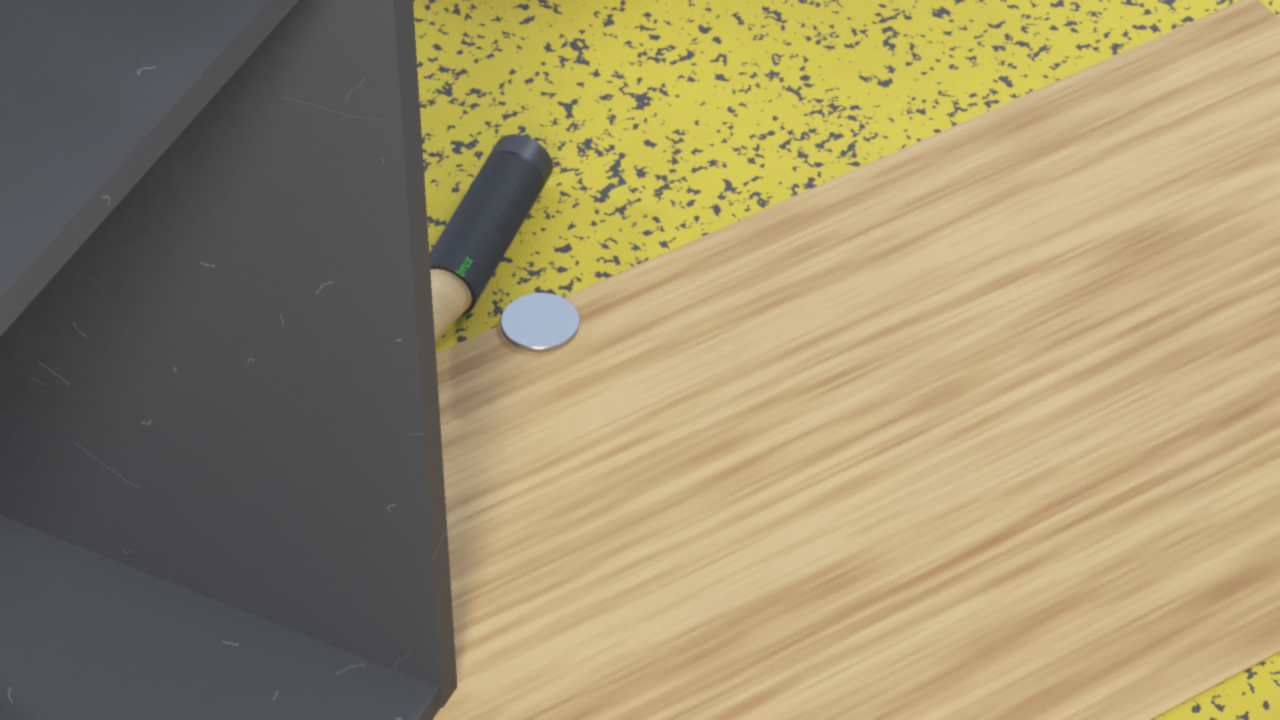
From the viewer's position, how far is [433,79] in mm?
1039

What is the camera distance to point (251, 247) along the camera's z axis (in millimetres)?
784

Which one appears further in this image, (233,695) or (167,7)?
(233,695)

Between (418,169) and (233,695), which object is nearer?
(418,169)

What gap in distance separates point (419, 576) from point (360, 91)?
0.495ft

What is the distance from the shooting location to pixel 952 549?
906 millimetres

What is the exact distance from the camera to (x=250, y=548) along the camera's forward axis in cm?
86.2

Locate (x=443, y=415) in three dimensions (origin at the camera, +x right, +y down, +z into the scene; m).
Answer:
(-0.053, 0.015, 0.941)

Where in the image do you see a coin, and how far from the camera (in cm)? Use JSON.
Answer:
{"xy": [540, 322], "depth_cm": 96.3}

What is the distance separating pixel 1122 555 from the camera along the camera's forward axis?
0.904 metres

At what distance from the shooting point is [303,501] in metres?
0.839

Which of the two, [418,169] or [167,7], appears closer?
[167,7]

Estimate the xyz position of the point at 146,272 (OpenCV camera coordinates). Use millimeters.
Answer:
(-114, -20, 808)

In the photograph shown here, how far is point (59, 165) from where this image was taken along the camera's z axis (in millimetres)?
627

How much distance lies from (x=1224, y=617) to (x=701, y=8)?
0.904 ft

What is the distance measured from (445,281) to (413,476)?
0.150m

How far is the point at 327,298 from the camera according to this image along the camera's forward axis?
78.3 centimetres

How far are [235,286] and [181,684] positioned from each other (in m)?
0.121
